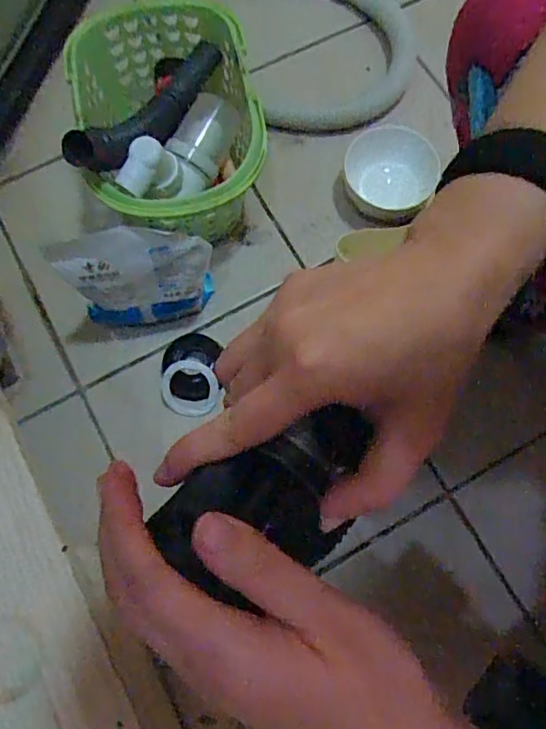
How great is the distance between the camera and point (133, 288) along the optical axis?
539 mm

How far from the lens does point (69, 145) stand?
0.49 m

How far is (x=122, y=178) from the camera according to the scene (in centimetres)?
52.4

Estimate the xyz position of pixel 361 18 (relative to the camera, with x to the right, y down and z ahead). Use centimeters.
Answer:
(12.8, -50.2, 77.7)

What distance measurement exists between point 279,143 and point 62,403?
0.43 meters

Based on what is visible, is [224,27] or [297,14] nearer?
[224,27]

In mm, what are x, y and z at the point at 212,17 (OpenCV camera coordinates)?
(-67, -385, 595)

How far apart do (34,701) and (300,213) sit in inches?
22.40

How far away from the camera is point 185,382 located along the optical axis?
23.49 inches

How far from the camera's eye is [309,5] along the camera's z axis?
32.48 inches

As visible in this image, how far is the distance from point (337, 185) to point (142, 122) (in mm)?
239

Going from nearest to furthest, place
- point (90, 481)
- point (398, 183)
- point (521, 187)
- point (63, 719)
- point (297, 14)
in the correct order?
point (521, 187) < point (63, 719) < point (90, 481) < point (398, 183) < point (297, 14)

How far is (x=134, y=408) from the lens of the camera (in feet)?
2.09

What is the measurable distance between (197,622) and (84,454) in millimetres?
465

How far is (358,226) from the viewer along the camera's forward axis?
679mm

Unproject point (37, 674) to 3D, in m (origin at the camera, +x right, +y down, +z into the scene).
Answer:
(-0.188, 0.247, 0.426)

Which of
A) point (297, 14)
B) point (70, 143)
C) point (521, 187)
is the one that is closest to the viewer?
point (521, 187)

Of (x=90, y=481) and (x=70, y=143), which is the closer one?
(x=70, y=143)

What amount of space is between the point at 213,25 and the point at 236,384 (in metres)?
0.54

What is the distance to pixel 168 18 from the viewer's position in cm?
62.9

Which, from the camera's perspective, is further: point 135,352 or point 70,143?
point 135,352

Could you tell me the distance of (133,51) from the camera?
64.9 centimetres

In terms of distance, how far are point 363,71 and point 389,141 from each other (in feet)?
0.53
